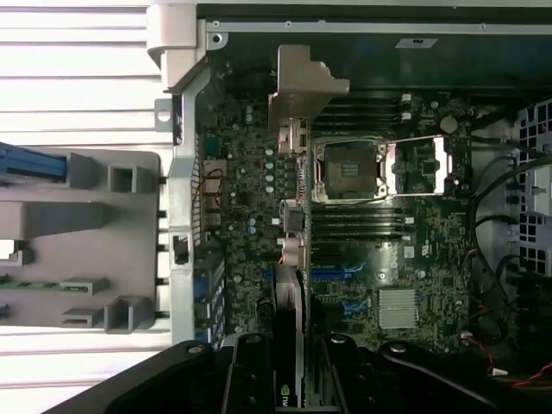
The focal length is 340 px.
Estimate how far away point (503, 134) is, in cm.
40.9
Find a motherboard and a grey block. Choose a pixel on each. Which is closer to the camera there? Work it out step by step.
Motherboard: at (388, 272), depth ≈ 38.9 cm
Grey block: at (26, 220), depth ≈ 25.6 cm
Compare the depths: 25.6 < 38.9
Answer: grey block
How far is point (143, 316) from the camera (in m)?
0.38
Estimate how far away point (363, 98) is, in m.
0.38
